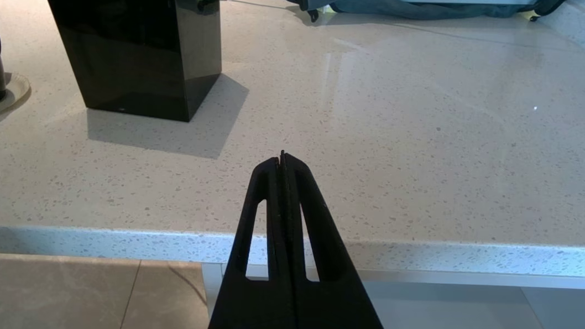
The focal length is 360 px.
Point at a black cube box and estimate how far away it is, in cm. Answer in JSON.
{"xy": [137, 26], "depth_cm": 32.7}
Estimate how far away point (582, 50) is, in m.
0.544
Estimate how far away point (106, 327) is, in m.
1.131
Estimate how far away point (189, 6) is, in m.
0.334
